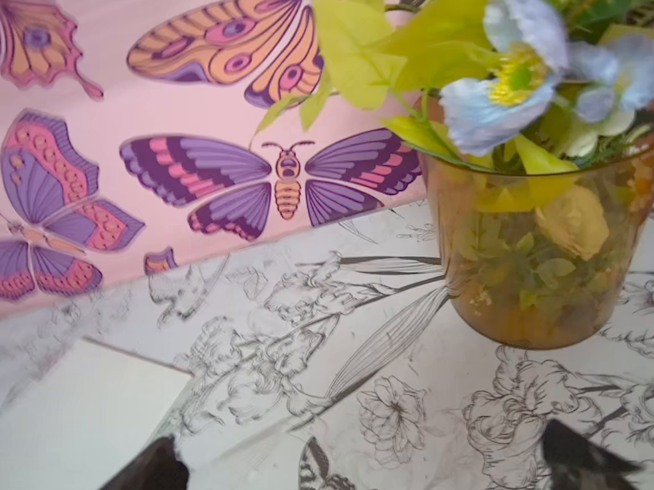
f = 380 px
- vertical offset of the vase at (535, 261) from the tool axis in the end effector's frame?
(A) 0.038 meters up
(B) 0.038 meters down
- B
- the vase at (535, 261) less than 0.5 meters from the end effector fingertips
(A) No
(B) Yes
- B
